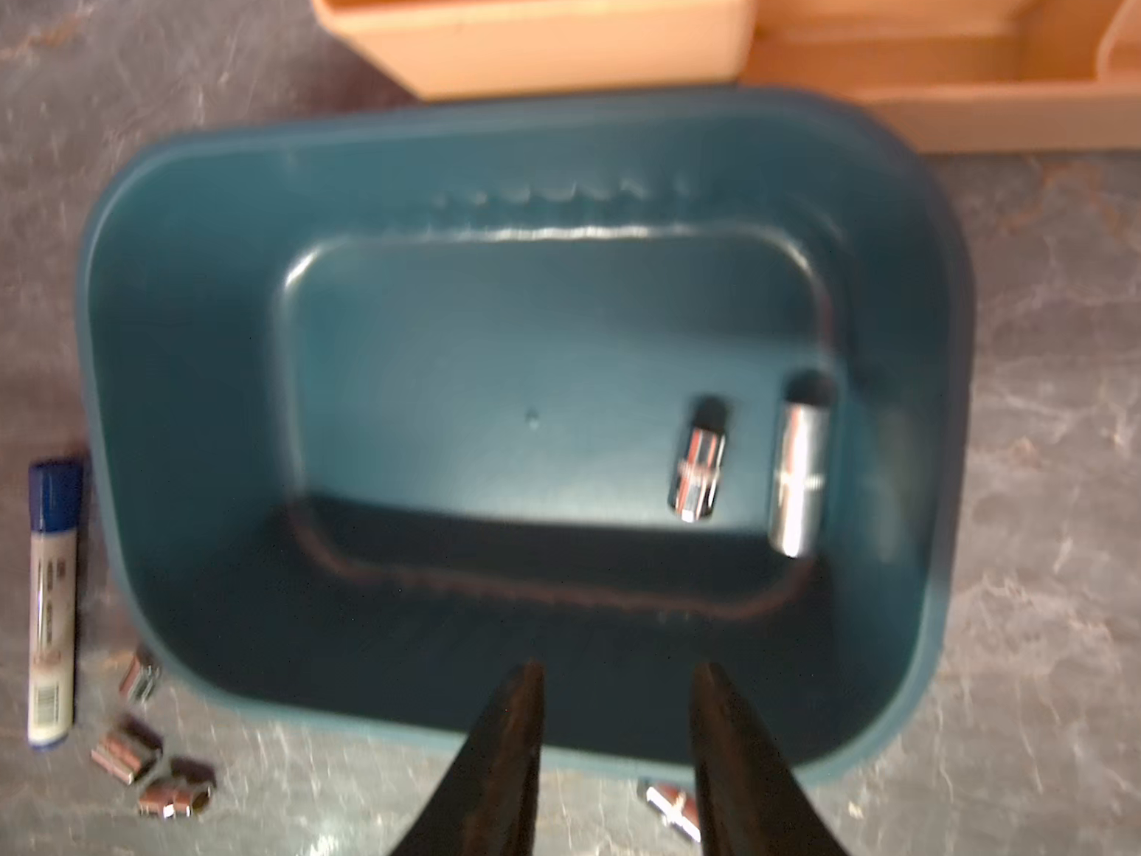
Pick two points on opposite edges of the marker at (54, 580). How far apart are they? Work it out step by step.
Real span ≈ 14.3 cm
Opposite edges: (54, 743), (55, 460)
Apparent span = √((55 - 54)² + (743 - 460)²) = 283 px
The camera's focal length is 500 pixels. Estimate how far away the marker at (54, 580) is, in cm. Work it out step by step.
Distance = focal length × real span / apparent span = 500 × 14.3 / 283 = 25.3 cm
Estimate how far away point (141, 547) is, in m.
0.164
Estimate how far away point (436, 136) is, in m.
0.130
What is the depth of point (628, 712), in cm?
15.2
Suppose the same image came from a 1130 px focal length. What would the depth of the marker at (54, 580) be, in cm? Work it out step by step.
Distance = focal length × real span / apparent span = 1130 × 14.3 / 283 = 57.1 cm
